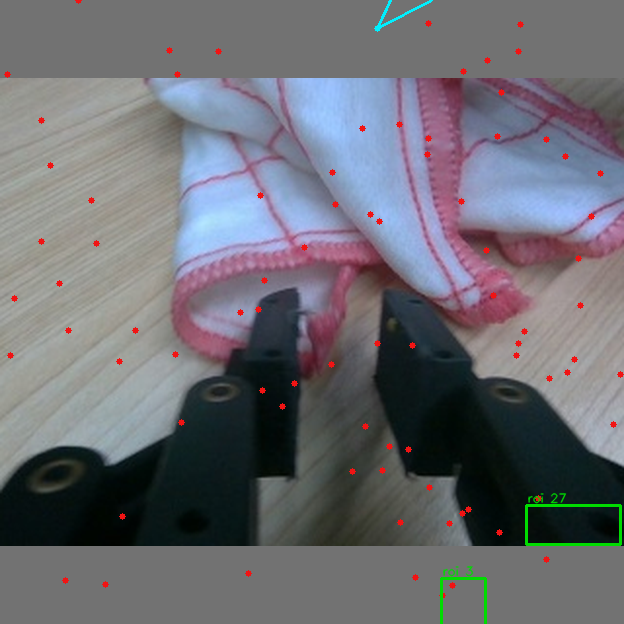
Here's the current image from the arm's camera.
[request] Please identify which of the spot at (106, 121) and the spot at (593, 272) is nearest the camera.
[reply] the spot at (593, 272)
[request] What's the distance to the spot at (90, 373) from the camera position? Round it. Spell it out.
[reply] eleven centimetres
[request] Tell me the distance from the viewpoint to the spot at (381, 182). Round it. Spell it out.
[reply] eleven centimetres
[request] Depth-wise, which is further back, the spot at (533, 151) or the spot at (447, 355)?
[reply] the spot at (533, 151)
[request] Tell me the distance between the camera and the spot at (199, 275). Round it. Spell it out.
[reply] ten centimetres
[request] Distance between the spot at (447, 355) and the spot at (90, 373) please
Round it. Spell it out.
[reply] nine centimetres
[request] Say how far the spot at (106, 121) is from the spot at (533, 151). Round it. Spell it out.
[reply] sixteen centimetres
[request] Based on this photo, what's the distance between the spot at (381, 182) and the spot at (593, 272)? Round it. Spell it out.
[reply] seven centimetres
